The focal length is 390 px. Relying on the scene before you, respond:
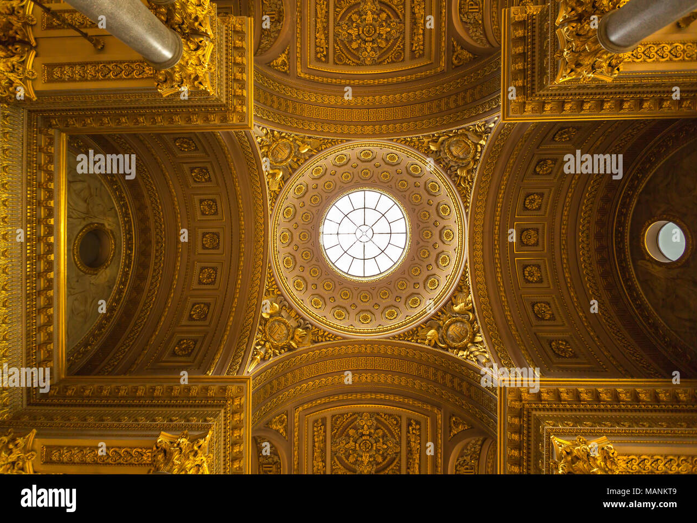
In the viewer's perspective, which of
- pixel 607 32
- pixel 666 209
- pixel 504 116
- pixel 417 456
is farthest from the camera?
pixel 417 456

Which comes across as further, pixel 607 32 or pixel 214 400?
pixel 214 400

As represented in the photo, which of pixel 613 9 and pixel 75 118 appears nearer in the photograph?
pixel 613 9

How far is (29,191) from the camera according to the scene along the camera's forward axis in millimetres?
8663

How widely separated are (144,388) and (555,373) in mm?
10400

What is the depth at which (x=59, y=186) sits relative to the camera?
9.15 meters

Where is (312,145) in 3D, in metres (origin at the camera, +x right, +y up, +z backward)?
(-1.13, 3.65, -12.38)

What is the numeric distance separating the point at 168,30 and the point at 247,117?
2.48 meters

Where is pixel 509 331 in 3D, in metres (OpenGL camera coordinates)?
(4.96, -2.17, -12.14)

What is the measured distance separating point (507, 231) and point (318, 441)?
9.31 metres

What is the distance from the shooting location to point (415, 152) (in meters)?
12.4

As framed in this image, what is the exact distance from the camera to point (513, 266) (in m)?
12.6

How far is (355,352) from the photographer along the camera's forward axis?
522 inches

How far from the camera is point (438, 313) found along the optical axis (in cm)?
1286

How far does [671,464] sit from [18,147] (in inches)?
580

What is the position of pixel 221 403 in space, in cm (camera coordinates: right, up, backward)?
(-303, -339, -941)

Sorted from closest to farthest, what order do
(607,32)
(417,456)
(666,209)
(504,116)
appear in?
(607,32)
(504,116)
(666,209)
(417,456)

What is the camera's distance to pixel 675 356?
10398mm

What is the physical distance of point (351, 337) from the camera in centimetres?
1307

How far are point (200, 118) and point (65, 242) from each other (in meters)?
4.32

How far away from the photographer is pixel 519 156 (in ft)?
38.2

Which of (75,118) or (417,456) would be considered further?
(417,456)

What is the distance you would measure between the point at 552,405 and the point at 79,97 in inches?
487
